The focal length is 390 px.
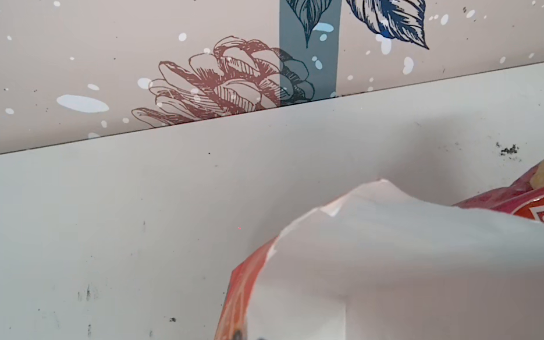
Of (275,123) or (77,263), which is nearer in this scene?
(77,263)

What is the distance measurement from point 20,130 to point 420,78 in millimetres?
605

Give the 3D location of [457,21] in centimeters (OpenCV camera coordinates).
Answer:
(26.4, -20.2, 57.2)

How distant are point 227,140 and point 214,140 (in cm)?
1.7

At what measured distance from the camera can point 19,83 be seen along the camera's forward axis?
47.6 centimetres

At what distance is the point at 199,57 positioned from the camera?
0.513 m

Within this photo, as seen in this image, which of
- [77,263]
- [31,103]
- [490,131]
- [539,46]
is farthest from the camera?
[539,46]

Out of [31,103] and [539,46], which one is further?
[539,46]

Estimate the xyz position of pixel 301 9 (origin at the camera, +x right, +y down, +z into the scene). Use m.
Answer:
(0.037, -0.196, 0.500)

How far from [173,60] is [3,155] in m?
0.275

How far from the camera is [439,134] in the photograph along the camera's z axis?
55.6cm

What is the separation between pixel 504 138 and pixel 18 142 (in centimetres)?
67.8

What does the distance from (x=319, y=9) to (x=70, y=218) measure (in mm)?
401

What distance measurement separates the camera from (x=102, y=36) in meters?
0.459

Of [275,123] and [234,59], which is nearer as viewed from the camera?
[234,59]

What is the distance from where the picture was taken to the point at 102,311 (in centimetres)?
41.1

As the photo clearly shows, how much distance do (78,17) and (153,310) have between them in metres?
0.322

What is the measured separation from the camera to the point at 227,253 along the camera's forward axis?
45.2 centimetres

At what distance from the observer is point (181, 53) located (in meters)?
0.504

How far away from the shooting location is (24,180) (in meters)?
0.503

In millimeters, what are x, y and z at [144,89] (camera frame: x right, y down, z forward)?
(-179, -105, 528)

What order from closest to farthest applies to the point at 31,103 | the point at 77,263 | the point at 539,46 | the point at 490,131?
the point at 77,263 < the point at 31,103 < the point at 490,131 < the point at 539,46

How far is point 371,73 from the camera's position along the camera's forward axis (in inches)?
23.74
